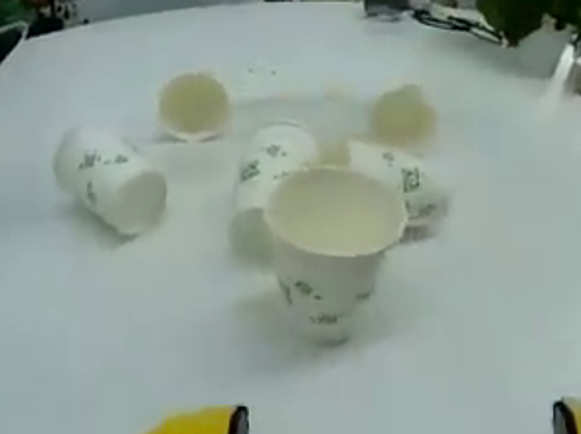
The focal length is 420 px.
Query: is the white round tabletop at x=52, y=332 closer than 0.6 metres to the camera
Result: Yes.
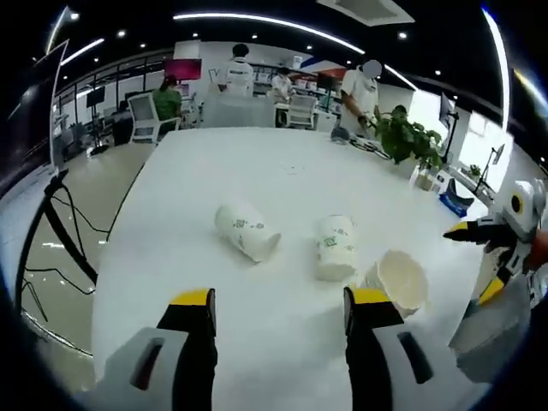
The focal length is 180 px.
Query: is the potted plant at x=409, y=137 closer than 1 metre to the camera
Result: Yes.
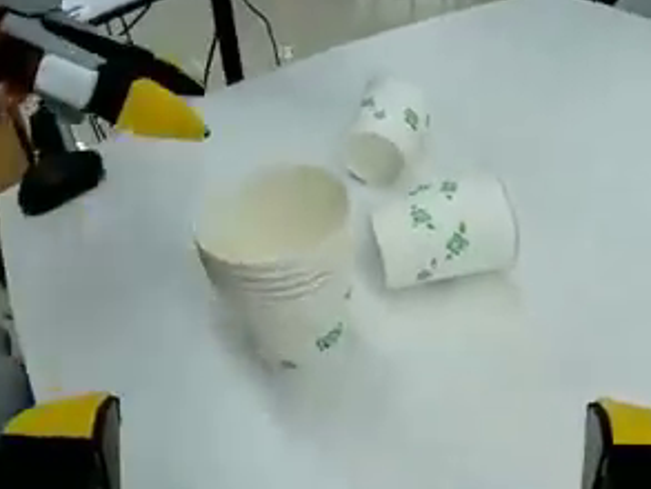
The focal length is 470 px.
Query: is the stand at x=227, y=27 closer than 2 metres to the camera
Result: Yes.
